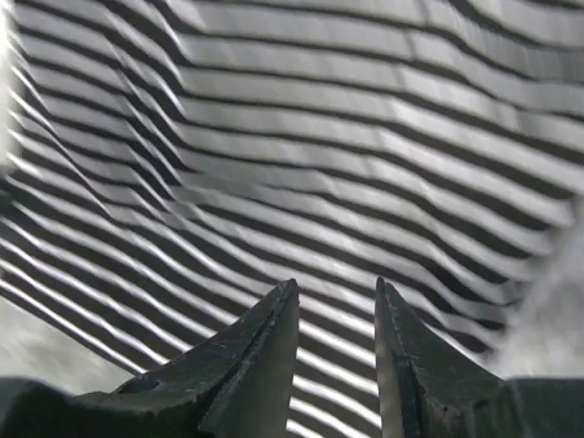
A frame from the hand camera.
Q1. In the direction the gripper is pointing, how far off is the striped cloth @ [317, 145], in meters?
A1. Looks like 0.054 meters.

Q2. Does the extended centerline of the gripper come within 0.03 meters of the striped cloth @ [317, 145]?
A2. Yes

